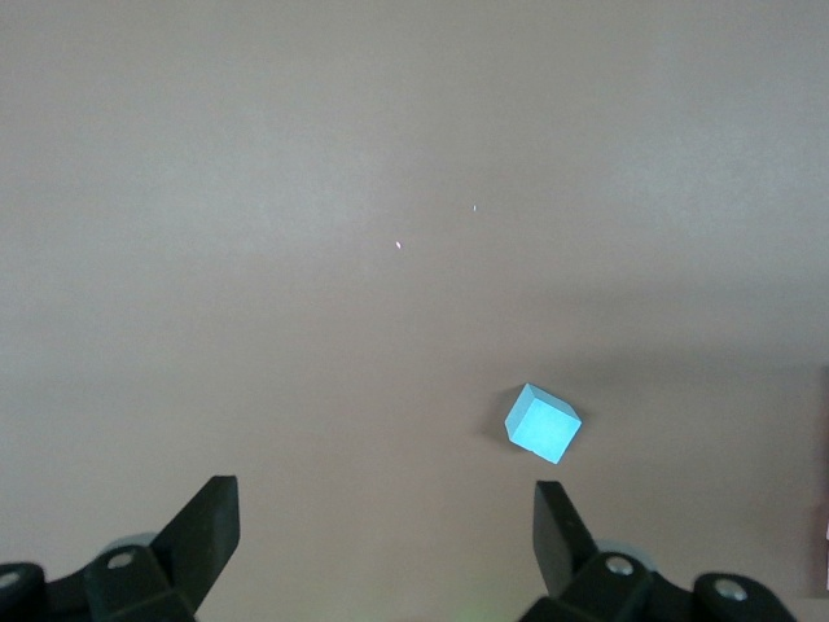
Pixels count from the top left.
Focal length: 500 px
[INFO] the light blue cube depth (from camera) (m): 0.578
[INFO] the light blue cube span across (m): 0.081
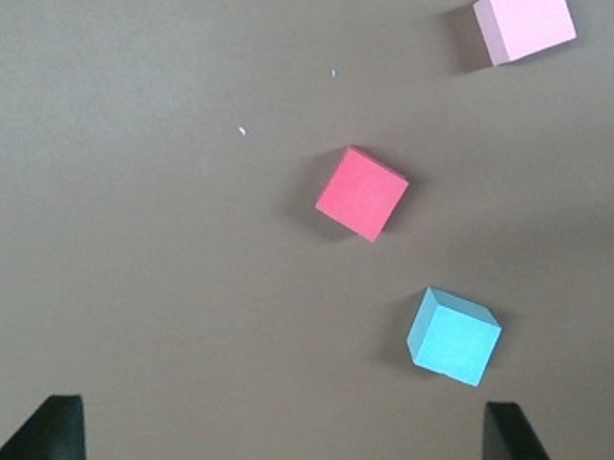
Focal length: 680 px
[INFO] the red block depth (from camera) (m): 0.584
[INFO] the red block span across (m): 0.065
